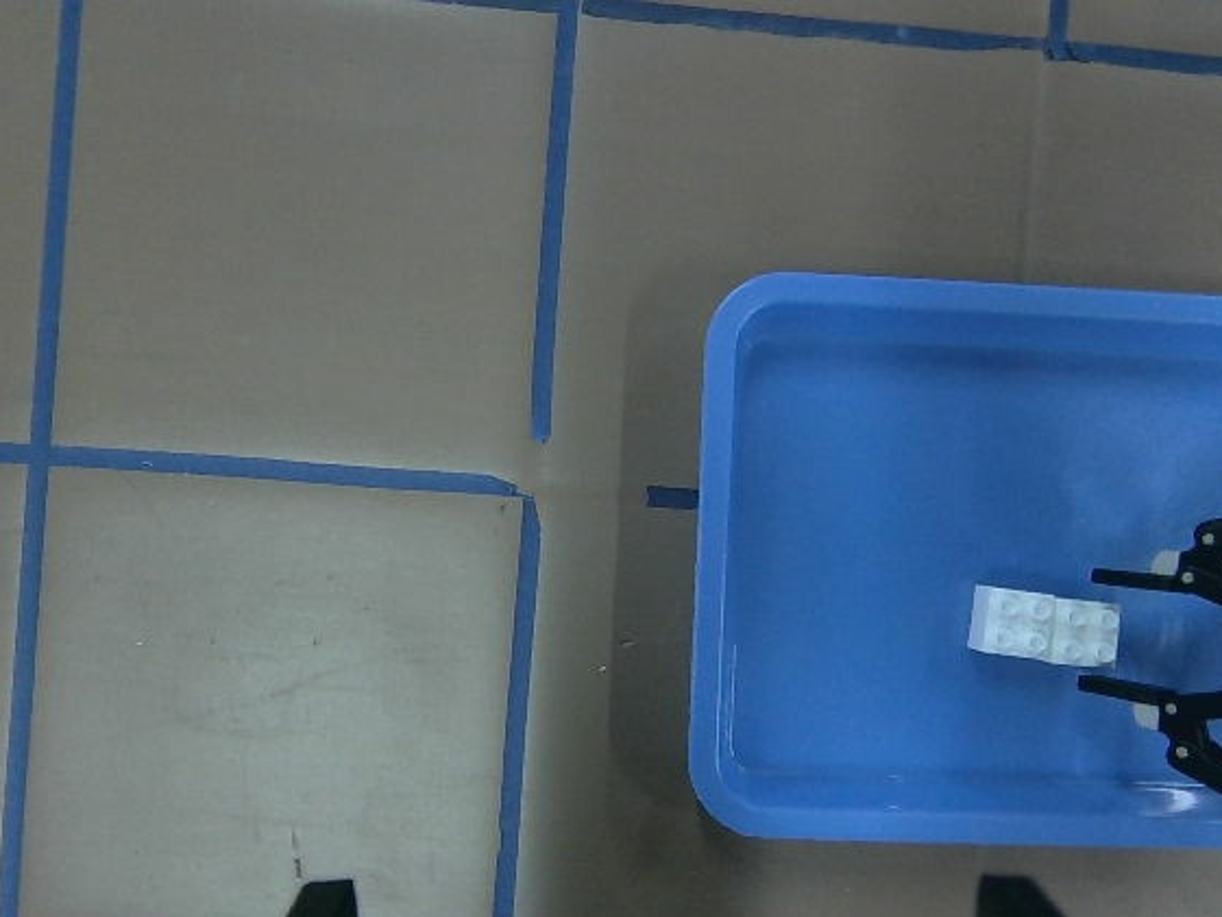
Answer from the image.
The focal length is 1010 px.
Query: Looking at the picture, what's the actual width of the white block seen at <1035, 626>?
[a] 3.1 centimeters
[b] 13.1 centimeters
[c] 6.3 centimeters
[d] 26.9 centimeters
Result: [a] 3.1 centimeters
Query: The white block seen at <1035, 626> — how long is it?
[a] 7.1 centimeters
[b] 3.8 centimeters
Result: [a] 7.1 centimeters
